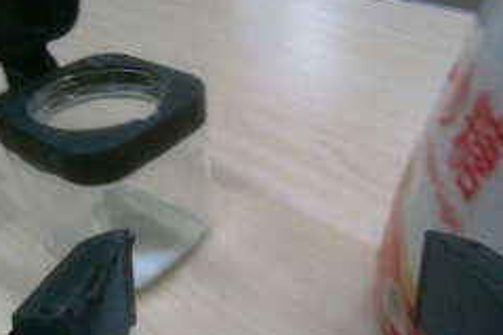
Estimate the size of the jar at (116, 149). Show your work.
Physical span ≈ 10.6 cm
Edge pixels: (80, 61), (166, 268)
Span in pixels = sqrt((166 - 80)^2 + (268 - 61)^2) = 224 px
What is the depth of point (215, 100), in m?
0.367
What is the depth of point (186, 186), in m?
0.219
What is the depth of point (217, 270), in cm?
23.0
